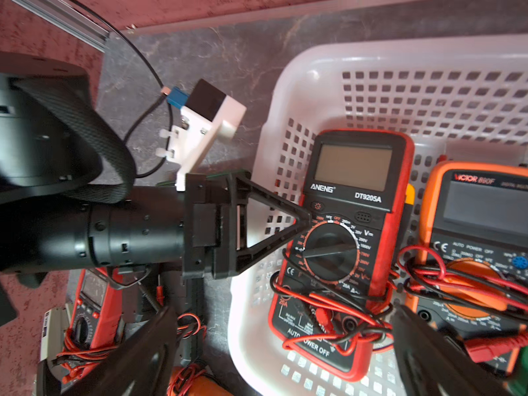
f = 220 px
What lateral offset do the fingertips have to make up to be aligned with the orange multimeter at (490, 208)? Round it. -> Estimate: 16 centimetres to the right.
Is my end effector aligned on the red-and-black multimeter at (356, 180) inside 3.3 centimetres? -> no
How far forward until the jaws are level with the red-and-black multimeter at (356, 180)? Round it. -> Around 11 centimetres forward.
What's the forward offset of the orange multimeter at (490, 208) from the fingertips along the tool axis? Round it. -> 9 centimetres from the fingertips.
